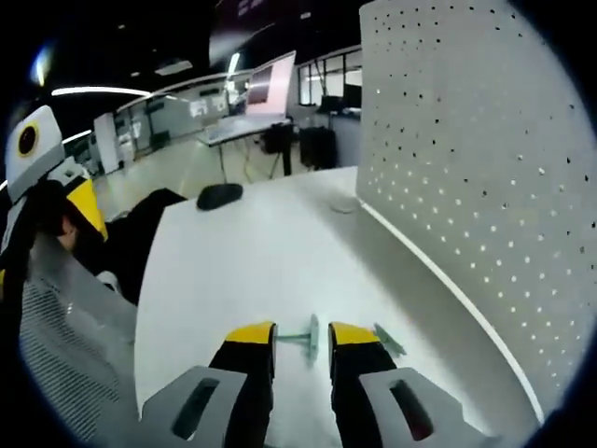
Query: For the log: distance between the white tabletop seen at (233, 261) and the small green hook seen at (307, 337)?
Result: 13.7 centimeters
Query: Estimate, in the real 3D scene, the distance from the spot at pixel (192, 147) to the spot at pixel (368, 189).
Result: 480.4 centimeters
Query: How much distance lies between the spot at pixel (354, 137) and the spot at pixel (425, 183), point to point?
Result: 212.3 centimeters
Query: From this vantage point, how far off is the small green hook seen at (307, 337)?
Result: 16.6 centimeters
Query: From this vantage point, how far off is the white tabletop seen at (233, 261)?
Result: 24.5 centimeters
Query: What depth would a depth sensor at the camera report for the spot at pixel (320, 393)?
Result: 12.1 centimeters
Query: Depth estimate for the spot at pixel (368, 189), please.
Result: 31.2 centimeters
